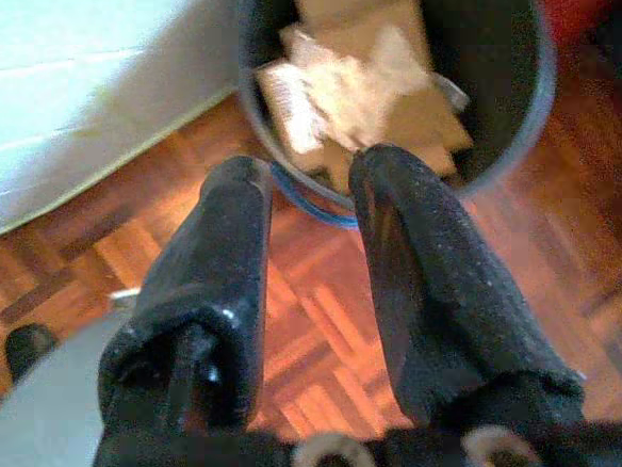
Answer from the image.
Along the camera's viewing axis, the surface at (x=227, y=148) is 66 centimeters out.
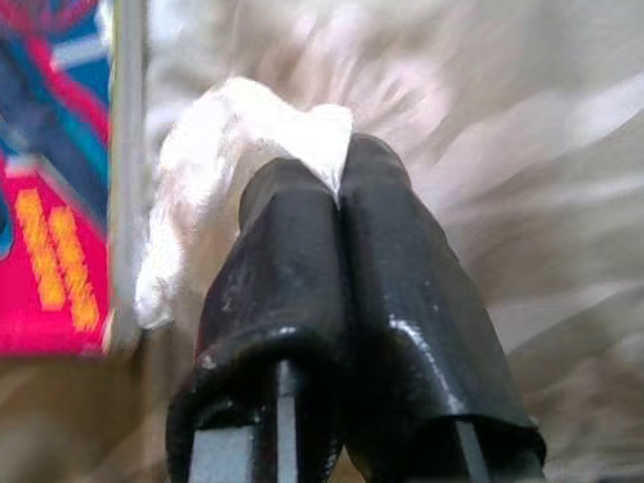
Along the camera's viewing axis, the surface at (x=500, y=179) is 10 centimeters out.
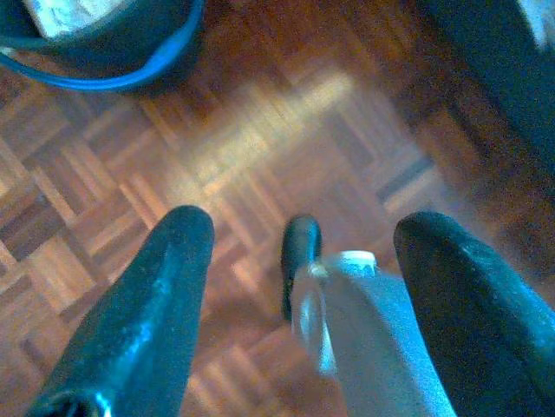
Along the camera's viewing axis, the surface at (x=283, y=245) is 62 centimeters out.
